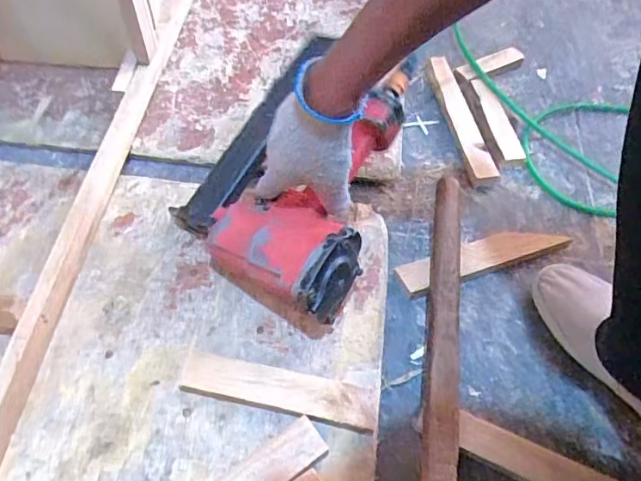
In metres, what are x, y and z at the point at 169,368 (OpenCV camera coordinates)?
(-0.149, 0.127, 0.523)

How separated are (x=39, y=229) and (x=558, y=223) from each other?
2.059ft

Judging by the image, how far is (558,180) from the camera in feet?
2.329

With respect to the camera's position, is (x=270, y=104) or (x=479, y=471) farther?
(x=270, y=104)

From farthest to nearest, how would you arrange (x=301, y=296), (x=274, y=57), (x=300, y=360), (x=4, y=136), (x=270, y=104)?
(x=274, y=57) > (x=4, y=136) > (x=270, y=104) > (x=300, y=360) > (x=301, y=296)

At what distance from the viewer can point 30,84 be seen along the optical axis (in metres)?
0.745

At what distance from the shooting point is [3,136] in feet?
2.323

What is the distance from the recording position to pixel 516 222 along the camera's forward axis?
26.08 inches

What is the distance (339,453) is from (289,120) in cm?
30.7

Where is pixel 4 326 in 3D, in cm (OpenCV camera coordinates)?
(-31.1, 8.5, 51.9)

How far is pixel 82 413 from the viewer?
0.494 metres

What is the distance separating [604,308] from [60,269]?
558 mm

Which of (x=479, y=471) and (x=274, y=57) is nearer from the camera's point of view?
(x=479, y=471)

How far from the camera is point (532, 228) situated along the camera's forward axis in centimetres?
65.5

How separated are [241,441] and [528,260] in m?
0.383

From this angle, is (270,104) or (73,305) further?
(270,104)

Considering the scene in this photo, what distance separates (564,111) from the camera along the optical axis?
79.3cm

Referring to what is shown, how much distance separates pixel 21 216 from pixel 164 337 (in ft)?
0.806

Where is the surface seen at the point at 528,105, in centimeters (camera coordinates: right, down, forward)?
(31.8, -20.6, 80.5)

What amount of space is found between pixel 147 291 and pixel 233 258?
10.9 centimetres

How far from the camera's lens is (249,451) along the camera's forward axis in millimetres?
477

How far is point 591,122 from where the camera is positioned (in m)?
0.776

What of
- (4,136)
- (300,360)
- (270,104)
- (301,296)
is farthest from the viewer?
(4,136)
